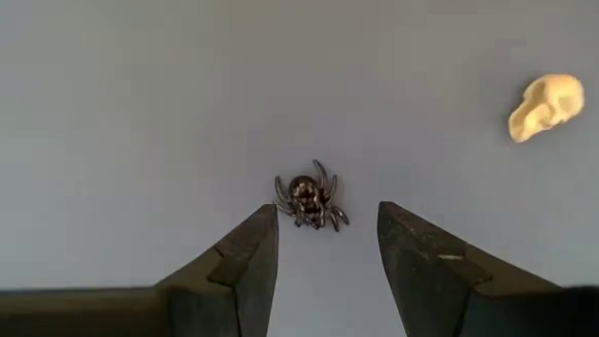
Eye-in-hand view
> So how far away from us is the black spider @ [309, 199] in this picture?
around 13.5 centimetres
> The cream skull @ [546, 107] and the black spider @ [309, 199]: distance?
around 8.8 centimetres
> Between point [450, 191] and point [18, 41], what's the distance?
around 19.2 centimetres
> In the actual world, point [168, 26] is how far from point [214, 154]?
around 5.5 centimetres
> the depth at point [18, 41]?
around 14.1 centimetres
